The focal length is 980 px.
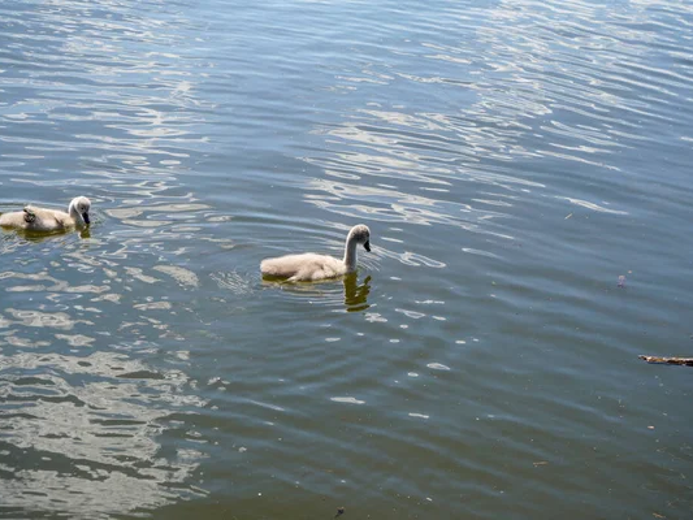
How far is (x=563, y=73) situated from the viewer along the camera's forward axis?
777 inches

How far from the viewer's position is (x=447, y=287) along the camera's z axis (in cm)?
1037

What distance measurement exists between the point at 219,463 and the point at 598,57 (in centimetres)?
1657

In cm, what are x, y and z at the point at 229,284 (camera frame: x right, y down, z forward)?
(-119, 24, 1001)

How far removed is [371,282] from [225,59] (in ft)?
32.4

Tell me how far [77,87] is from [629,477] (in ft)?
39.7

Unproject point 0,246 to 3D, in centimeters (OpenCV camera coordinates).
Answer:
(-371, -15, 1056)

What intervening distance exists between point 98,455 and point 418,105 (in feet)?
35.6

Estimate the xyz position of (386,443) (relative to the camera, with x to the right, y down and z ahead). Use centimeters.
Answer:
(32, 144, 769)

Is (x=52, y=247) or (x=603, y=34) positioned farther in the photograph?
(x=603, y=34)

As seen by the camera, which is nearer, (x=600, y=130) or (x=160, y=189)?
(x=160, y=189)

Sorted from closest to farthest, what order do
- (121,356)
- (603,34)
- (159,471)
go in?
(159,471) → (121,356) → (603,34)

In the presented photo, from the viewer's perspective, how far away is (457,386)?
856cm

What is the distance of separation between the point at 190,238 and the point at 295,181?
2.43 m

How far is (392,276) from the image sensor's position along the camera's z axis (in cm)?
1062

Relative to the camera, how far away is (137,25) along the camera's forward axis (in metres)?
21.1

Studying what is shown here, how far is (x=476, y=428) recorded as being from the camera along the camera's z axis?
8011mm

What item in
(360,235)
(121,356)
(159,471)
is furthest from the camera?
(360,235)

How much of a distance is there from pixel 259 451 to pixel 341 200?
5.59 m

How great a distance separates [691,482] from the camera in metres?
7.62

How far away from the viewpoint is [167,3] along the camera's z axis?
23.4 metres

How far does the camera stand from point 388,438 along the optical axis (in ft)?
25.4

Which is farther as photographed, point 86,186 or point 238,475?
point 86,186
